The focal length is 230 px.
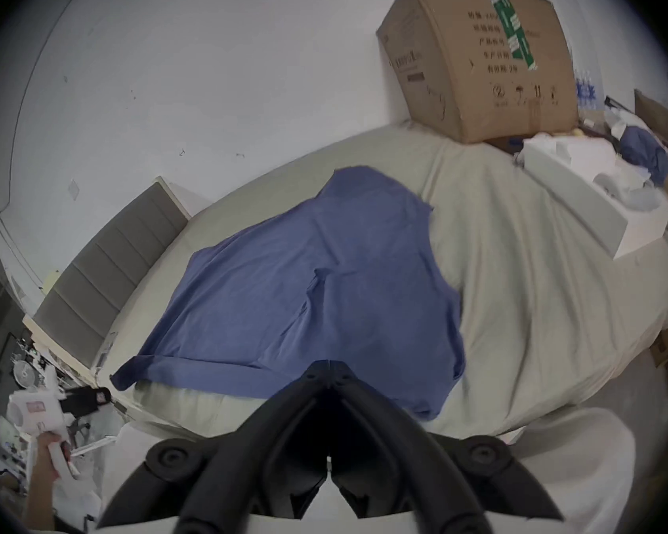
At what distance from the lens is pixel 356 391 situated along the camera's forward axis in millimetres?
76

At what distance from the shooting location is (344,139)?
1.056 m

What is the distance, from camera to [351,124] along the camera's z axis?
1.004 m

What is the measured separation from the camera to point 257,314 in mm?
323

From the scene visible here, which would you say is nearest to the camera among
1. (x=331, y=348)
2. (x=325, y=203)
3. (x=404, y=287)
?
(x=331, y=348)

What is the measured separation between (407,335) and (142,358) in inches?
18.76

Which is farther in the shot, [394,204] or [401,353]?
[394,204]

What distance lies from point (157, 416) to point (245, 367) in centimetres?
21.9

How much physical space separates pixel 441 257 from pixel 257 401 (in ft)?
0.943

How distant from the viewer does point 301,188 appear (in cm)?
67.3

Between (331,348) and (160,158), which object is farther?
(160,158)

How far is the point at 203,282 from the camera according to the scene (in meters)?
0.479

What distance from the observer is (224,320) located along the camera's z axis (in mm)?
346

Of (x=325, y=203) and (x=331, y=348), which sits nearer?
(x=331, y=348)

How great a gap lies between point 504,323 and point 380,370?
13.2cm

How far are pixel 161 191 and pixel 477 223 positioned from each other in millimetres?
1627

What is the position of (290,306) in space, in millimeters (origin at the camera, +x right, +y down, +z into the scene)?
(-61, 55, 308)

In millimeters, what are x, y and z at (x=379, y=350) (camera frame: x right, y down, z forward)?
(45, 82, 208)

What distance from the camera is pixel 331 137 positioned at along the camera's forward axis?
1054 mm

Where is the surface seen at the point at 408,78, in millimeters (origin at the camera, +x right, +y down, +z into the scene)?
(315, -776, 689)

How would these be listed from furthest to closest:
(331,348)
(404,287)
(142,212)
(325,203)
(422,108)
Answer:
1. (142,212)
2. (422,108)
3. (325,203)
4. (404,287)
5. (331,348)

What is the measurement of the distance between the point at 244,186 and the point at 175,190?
579mm

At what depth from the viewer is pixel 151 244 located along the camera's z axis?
100.1 cm
